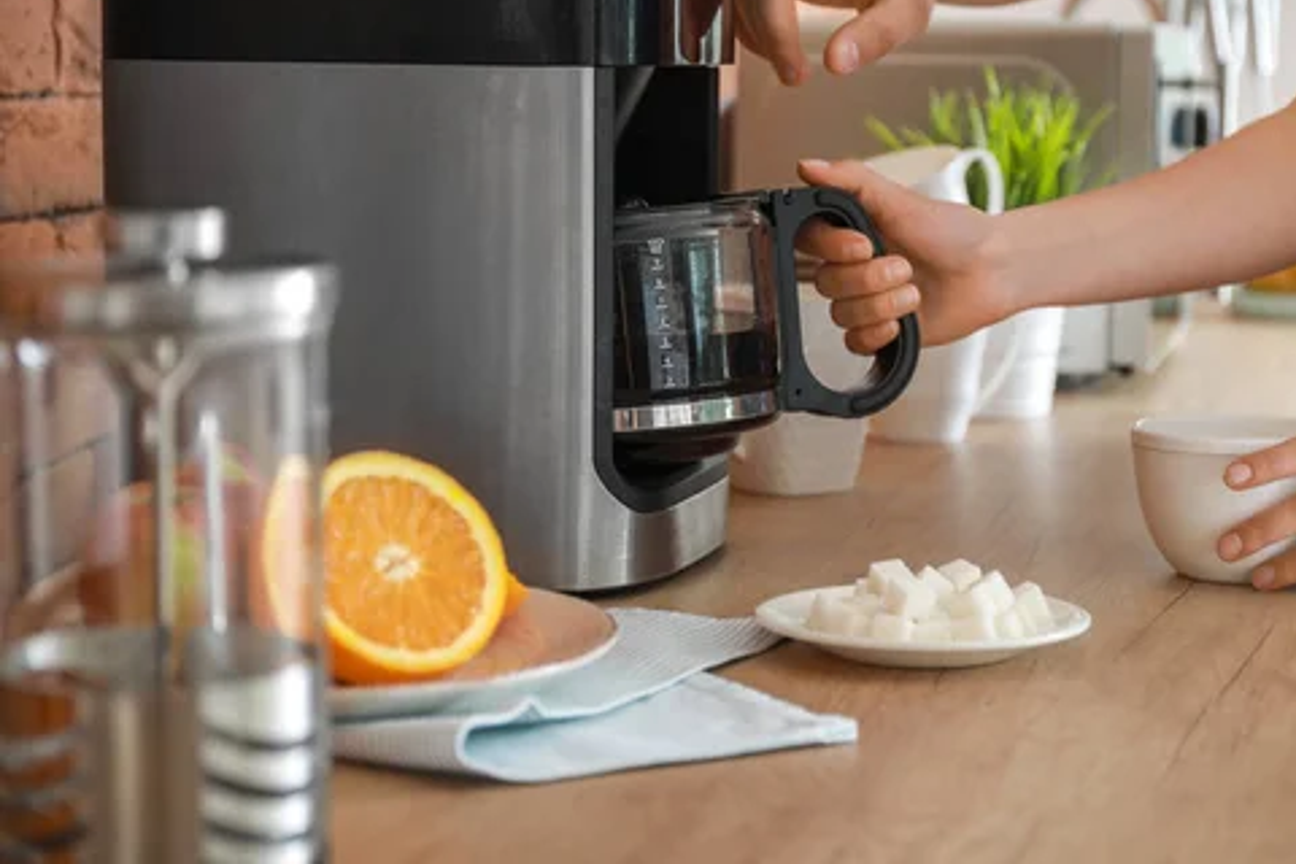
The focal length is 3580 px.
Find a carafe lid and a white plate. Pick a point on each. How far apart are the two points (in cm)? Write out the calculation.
Carafe lid: at (687, 217), depth ≈ 167.2 cm
White plate: at (913, 652), depth ≈ 151.7 cm
Difference in the image plane ≈ 21.4 cm
Depth difference = 167.2 - 151.7 = 15.5 cm
Total distance = sqrt(difference in the image plane^2 + depth difference^2) = sqrt(21.4^2 + 15.5^2) = 26.4 cm
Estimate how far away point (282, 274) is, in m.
1.103
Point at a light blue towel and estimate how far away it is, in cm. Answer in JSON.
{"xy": [608, 714], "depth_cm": 144.4}
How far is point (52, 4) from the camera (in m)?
1.710
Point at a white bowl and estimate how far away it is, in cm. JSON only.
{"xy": [1202, 487], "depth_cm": 169.9}
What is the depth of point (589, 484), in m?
1.639
